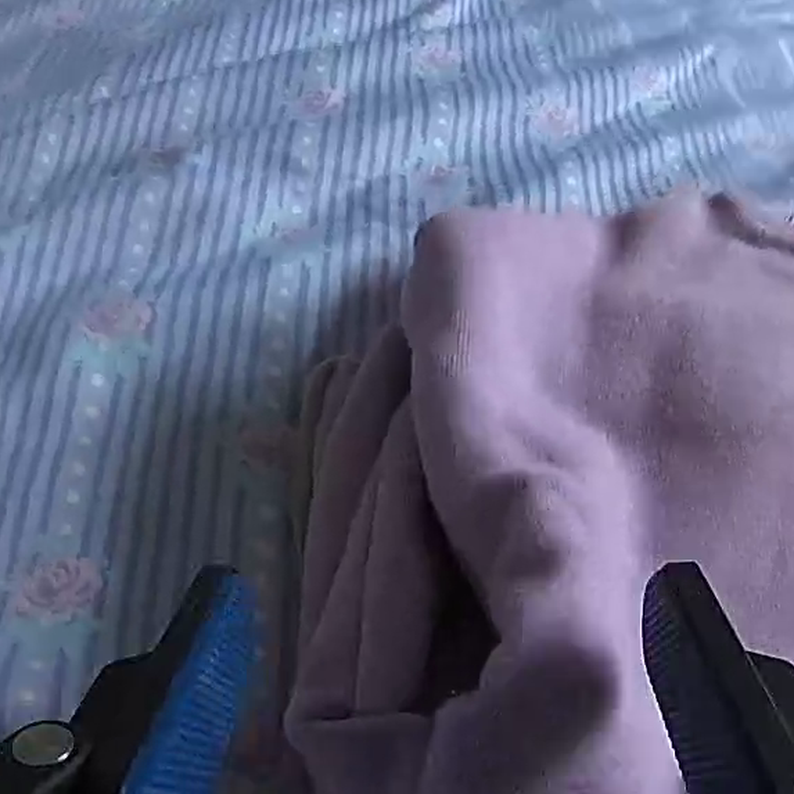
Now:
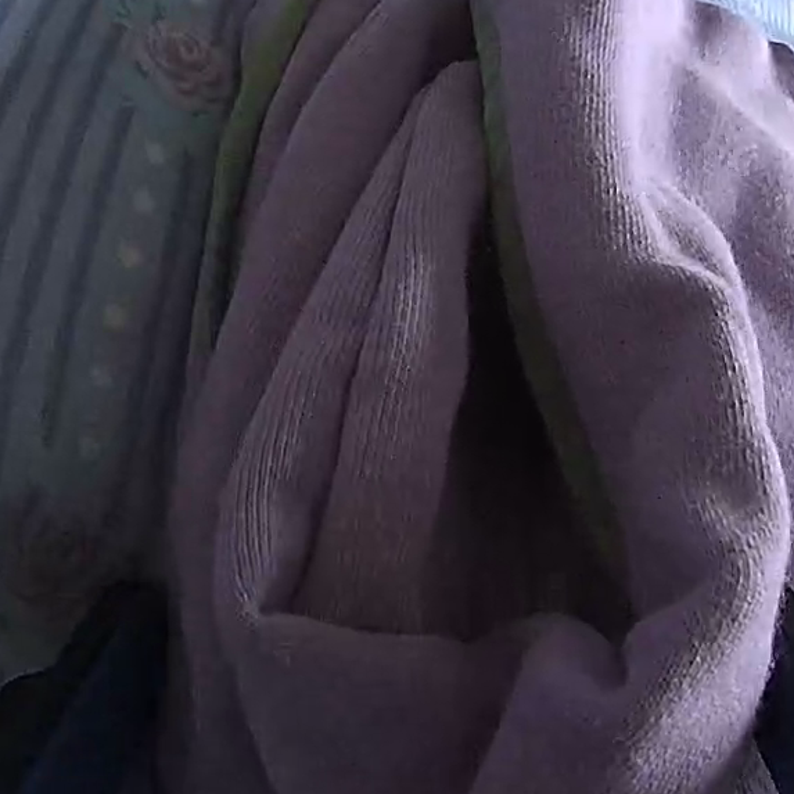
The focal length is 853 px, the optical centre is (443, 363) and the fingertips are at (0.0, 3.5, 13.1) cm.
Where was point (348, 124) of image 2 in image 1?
[348, 454]
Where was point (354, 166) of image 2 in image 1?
[356, 478]
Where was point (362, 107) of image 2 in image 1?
[354, 440]
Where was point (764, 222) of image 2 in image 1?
[676, 378]
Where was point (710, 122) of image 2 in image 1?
[616, 326]
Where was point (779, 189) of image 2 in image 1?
[688, 344]
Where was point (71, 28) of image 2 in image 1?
[191, 456]
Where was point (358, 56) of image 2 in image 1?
[349, 408]
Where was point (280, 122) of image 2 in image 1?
[317, 468]
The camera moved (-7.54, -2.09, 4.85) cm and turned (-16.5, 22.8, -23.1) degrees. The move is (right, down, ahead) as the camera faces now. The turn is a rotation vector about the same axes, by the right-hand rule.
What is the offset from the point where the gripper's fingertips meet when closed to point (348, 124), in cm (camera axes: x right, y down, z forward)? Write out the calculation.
In image 1: (348, 454)
Lens distortion: small
With the camera's turn undone = (348, 454) rotated by (16.5, -22.8, 23.1) degrees = (-11, 76)
Parallax in x = -11 - 348 = -359 px
Pixels from centre = -11 - 443 = -454 px
Depth = (focal length · move right - pixels from centre · move ahead) / parallax = (853 · (-7.54) - (-454) · 4.85) / (-359) = (-6431.62 - (-2201.9)) / (-359) = -4229.72 / (-359) = 11.8 cm
Right of the camera = (x - centre x) · depth / focal length = (348 - 443) · 11.8 / 853 = -1.3 cm
Down from the camera = (y - centre y) · depth / focal length = (124 - 363) · 11.8 / 853 = -3.3 cm
From the fingertips = (right, down, depth) - fingertips = (-1.3, -3.3, 11.8) - (0.0, 3.5, 13.1) = (-1.3, -6.8, -1.3) cm
Would closing now pinch that exact spot? no
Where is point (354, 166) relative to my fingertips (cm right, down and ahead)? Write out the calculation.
In image 1: (356, 478)
Lens distortion: small
With the camera's turn undone = (356, 478) rotated by (16.5, -22.8, 23.1) degrees = (-10, 106)
Parallax in x = -10 - 354 = -364 px
Pixels from centre = -10 - 443 = -453 px
Depth = (focal length · move right - pixels from centre · move ahead) / parallax = (853 · (-7.54) - (-453) · 4.85) / (-364) = (-6431.62 - (-2197.05)) / (-364) = -4234.57 / (-364) = 11.6 cm
Right of the camera = (x - centre x) · depth / focal length = (354 - 443) · 11.6 / 853 = -1.2 cm
Down from the camera = (y - centre y) · depth / focal length = (166 - 363) · 11.6 / 853 = -2.7 cm
From the fingertips = (right, down, depth) - fingertips = (-1.2, -2.7, 11.6) - (0.0, 3.5, 13.1) = (-1.2, -6.2, -1.5) cm
Would closing now pinch that exact spot? no
